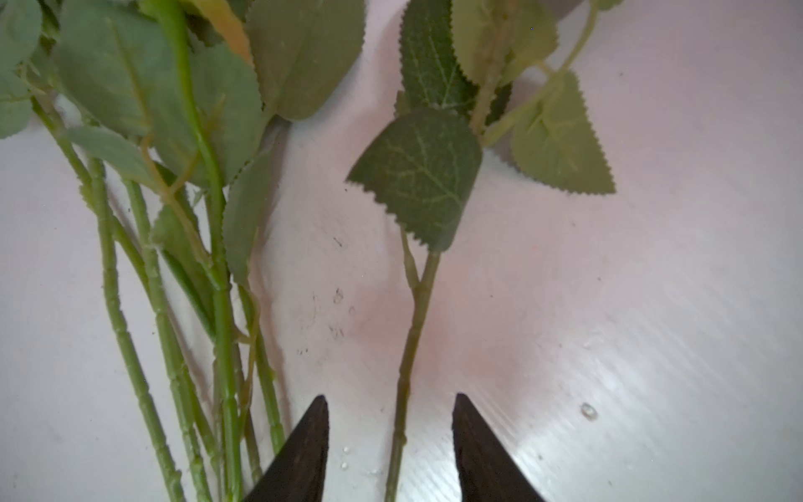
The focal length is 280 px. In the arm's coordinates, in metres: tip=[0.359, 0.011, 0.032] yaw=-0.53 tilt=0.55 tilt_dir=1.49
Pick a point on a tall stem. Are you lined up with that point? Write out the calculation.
Tall stem: at (171, 475)
Going straight down, the gripper lands at: (394, 383)
Offset right in the image ≈ -0.109 m
Offset up in the image ≈ -0.050 m
Image right, in the arm's axes = (cos(yaw), sin(yaw)) = (cos(-0.53), sin(-0.53)) = (0.863, -0.506)
Image up, in the arm's axes = (-sin(yaw), cos(yaw)) = (0.506, 0.863)
Move = offset right × image right + offset up × image up = -0.109 × (0.863, -0.506) + (-0.050) × (0.506, 0.863) = (-0.119, 0.012) m
Target = tip + move = (0.359, 0.011) + (-0.119, 0.012) = (0.240, 0.023) m
Distance to move = √((-0.119)² + 0.012²) = 0.120 m
Lined up (within 0.02 m)? 0.120 ≥ 0.02, so no
